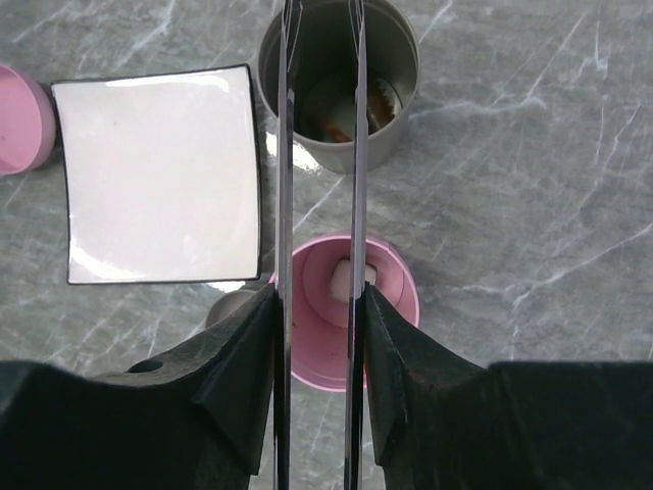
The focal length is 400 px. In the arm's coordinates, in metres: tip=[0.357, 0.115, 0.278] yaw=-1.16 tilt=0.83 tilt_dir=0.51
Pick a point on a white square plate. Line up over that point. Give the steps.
White square plate: at (161, 162)
Going straight down, the gripper lands at: (360, 248)
Error right in the picture ~ -0.209 m
Error up in the picture ~ 0.090 m
Picture right, in the arm's axes = (cos(yaw), sin(yaw)) = (cos(-1.16), sin(-1.16)) = (0.399, -0.917)
Picture up, in the arm's axes = (-sin(yaw), cos(yaw)) = (0.917, 0.399)
Move = error right * picture right + error up * picture up = -0.209 * (0.399, -0.917) + 0.090 * (0.917, 0.399) = (-0.001, 0.228) m
Target = tip + move = (0.357, 0.115) + (-0.001, 0.228) = (0.356, 0.343) m
Distance to move = sqrt((-0.001)**2 + 0.228**2) = 0.228 m
Lined up before moving (within 0.02 m)? 0.228 >= 0.02, so no
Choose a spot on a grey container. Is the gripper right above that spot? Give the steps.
Grey container: at (324, 46)
Going straight down, the gripper lands at: (360, 248)
Error right in the picture ~ -0.025 m
Error up in the picture ~ 0.172 m
Picture right, in the arm's axes = (cos(yaw), sin(yaw)) = (cos(-1.16), sin(-1.16)) = (0.399, -0.917)
Picture up, in the arm's axes = (-sin(yaw), cos(yaw)) = (0.917, 0.399)
Move = error right * picture right + error up * picture up = -0.025 * (0.399, -0.917) + 0.172 * (0.917, 0.399) = (0.148, 0.092) m
Target = tip + move = (0.357, 0.115) + (0.148, 0.092) = (0.505, 0.207) m
Distance to move = sqrt(0.148**2 + 0.092**2) = 0.174 m
Lined up (within 0.02 m)? 0.174 >= 0.02, so no
